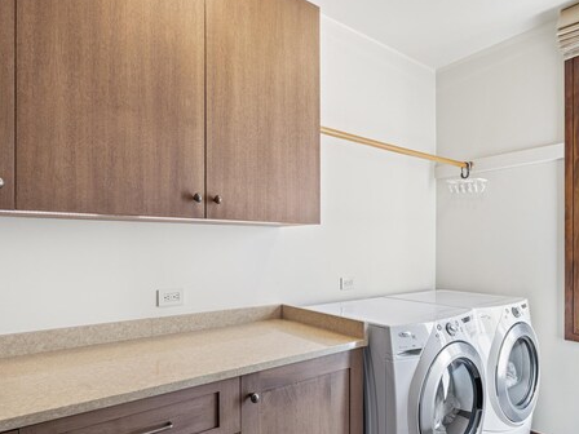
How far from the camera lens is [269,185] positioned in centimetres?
170

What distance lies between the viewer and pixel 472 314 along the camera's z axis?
194 centimetres

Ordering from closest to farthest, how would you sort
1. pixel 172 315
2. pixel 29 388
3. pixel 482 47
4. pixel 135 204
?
pixel 29 388 → pixel 135 204 → pixel 172 315 → pixel 482 47

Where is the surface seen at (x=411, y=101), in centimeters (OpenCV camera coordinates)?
(94, -88, 297)

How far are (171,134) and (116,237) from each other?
544 millimetres

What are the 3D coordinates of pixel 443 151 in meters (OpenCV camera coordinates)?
(1.24, -0.52, 3.08)

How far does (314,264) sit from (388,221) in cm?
74

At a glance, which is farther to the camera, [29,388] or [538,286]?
[538,286]

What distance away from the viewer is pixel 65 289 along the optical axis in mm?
1564

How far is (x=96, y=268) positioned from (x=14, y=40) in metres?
0.85

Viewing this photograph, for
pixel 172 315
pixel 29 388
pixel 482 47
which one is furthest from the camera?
pixel 482 47

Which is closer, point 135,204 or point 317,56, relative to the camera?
point 135,204

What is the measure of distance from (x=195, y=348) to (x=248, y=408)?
0.35 meters

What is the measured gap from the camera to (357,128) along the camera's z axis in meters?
2.61

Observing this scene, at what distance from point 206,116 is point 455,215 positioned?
2.17 meters

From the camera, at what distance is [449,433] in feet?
5.91

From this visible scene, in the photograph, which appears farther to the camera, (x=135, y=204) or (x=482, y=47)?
(x=482, y=47)

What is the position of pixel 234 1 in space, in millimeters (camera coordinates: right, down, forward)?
(-220, -872, 1639)

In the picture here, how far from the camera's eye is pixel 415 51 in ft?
9.32

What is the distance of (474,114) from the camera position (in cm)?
288

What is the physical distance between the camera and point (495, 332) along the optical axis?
205cm

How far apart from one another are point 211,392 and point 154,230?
82 centimetres

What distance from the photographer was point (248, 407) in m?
1.30
